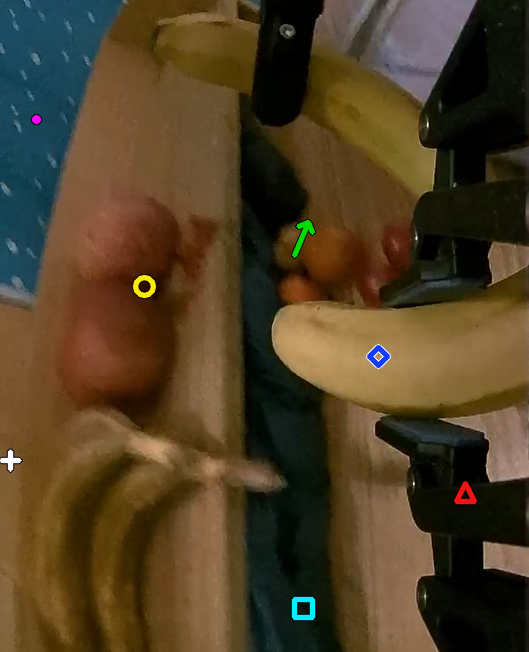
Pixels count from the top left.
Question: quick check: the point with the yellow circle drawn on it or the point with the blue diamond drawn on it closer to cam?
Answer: The point with the blue diamond drawn on it.

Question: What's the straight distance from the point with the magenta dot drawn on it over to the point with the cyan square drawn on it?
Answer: Approx. 15.8 in.

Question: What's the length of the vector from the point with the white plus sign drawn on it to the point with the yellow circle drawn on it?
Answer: Approx. 5.2 in.

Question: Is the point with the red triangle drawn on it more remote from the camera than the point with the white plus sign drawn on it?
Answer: No.

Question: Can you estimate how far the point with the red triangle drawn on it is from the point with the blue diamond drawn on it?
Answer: Approx. 2.3 in.

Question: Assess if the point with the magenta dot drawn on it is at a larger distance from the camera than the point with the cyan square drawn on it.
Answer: Yes.

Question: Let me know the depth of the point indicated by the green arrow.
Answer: Approx. 13.1 in.

